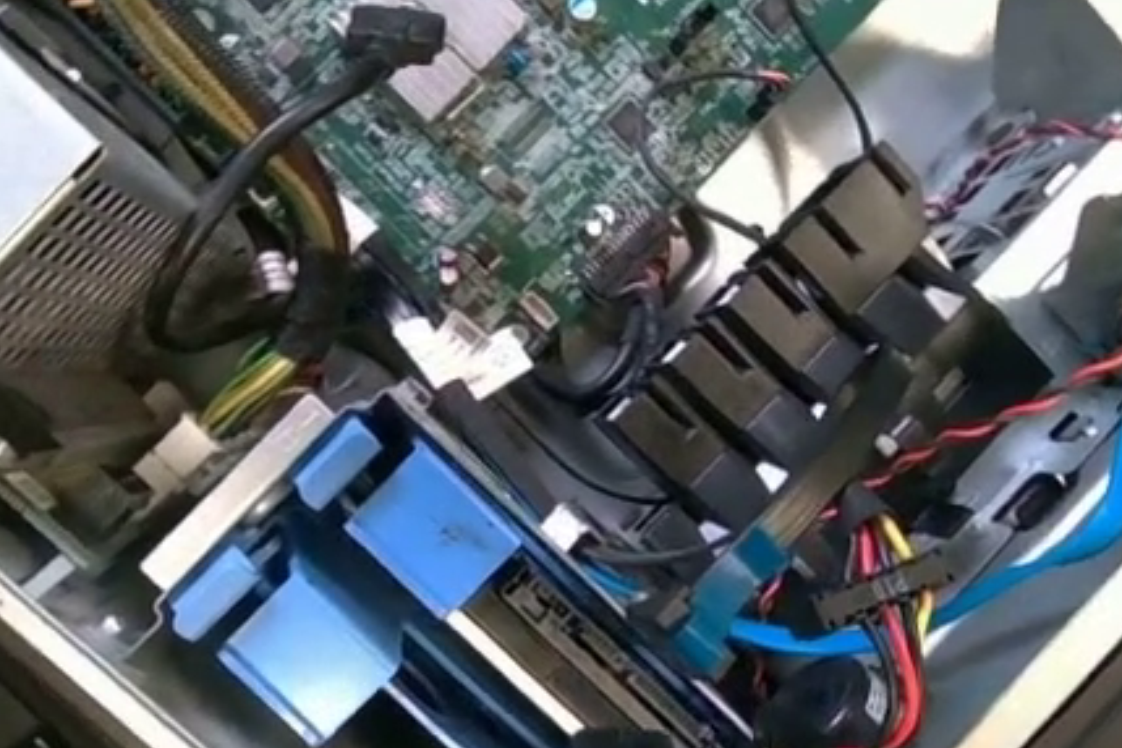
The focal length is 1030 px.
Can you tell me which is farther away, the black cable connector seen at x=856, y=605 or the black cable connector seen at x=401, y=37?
The black cable connector seen at x=401, y=37 is more distant.

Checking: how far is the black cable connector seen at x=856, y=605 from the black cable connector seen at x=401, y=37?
Somewhere around 18.3 centimeters.

